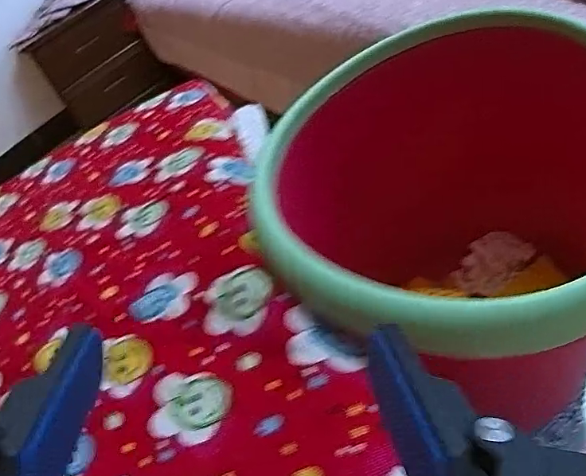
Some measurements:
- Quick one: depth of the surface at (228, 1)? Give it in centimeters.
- Roughly 107.3 cm
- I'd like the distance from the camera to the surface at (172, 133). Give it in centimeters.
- Roughly 40.1 cm
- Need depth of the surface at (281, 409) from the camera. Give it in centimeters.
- Roughly 19.2 cm
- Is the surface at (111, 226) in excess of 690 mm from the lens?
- No
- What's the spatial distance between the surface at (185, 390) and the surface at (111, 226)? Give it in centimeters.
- Roughly 16.6 cm
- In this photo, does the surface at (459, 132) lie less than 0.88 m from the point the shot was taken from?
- Yes
